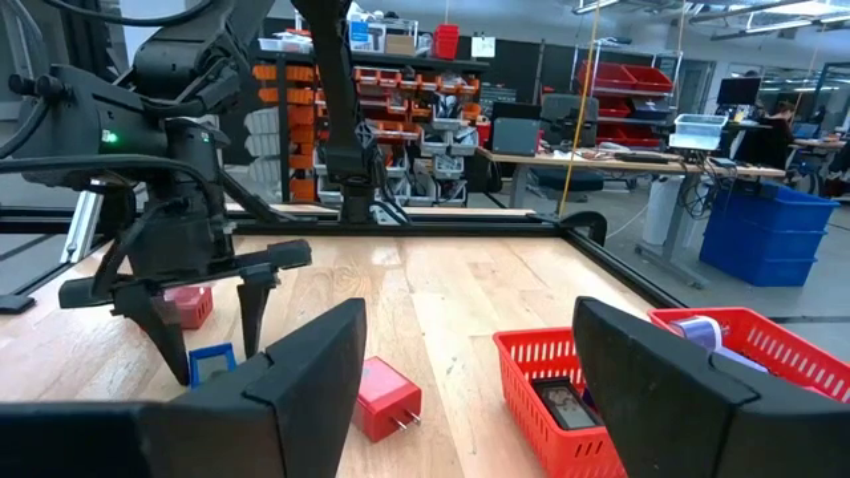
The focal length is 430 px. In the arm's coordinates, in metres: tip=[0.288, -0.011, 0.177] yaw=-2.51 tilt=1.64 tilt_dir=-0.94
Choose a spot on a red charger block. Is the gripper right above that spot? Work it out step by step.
Red charger block: at (190, 298)
Going straight down, the gripper lands: below the image
Gap right in the image ≈ -0.245 m
Gap up in the image ≈ 0.301 m
Image right, in the arm's axes = (cos(yaw), sin(yaw)) = (cos(-2.51), sin(-2.51)) = (-0.807, -0.590)
Image up, in the arm's axes = (-sin(yaw), cos(yaw)) = (0.590, -0.807)
Move = gap right · image right + gap up · image up = -0.245 · (-0.807, -0.590) + 0.301 · (0.590, -0.807) = (0.375, -0.098) m
Goal = tip + move = (0.288, -0.011) + (0.375, -0.098) = (0.663, -0.109) m
Length of the move = √(0.375² + (-0.098)²) = 0.388 m
Lined up (within 0.02 m)? 0.388 ≥ 0.02, so no
